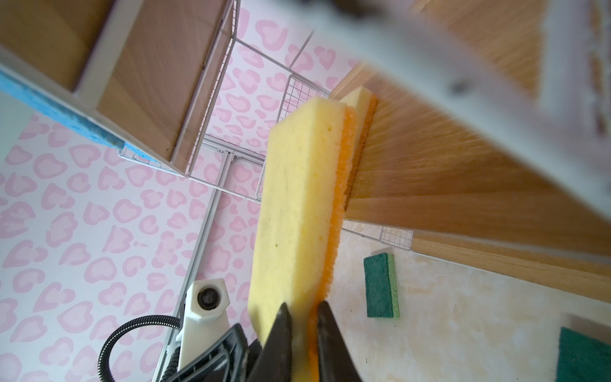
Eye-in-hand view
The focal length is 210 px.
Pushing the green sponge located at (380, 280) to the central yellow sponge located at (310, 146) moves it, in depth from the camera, closer
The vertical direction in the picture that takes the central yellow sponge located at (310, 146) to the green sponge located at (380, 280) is down.
